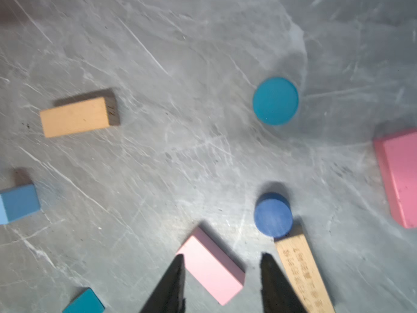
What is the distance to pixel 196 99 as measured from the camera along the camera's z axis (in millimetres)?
176

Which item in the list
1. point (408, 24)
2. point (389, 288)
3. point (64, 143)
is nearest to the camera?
point (408, 24)

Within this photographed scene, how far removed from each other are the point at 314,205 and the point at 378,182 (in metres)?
0.048

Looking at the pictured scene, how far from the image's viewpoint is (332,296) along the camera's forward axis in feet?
0.560

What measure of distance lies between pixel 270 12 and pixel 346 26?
0.055m

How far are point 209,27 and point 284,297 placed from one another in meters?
0.173

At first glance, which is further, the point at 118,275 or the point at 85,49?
the point at 118,275

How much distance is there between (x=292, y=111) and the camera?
127 mm

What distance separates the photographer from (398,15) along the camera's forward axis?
4.93 inches

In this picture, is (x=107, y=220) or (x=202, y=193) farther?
(x=107, y=220)

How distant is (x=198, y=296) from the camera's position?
0.209m

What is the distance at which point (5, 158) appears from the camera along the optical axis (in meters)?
0.252

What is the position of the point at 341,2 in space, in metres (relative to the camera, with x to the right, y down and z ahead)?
(0.095, -0.102, 0.133)

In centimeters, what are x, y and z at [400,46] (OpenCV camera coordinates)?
(13.3, -7.1, 12.8)

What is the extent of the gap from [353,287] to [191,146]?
0.176m

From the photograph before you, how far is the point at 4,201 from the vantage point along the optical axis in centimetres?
22.1

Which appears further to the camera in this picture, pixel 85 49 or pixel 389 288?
pixel 85 49

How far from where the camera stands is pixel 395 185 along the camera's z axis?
0.130 meters

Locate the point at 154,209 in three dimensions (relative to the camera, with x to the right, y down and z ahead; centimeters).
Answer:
(-5.2, 4.8, 20.6)

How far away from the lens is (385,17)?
5.01 inches

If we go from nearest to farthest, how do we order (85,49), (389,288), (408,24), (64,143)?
(408,24)
(389,288)
(85,49)
(64,143)

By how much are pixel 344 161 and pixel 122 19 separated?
218 mm

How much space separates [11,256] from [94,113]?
22.7 cm
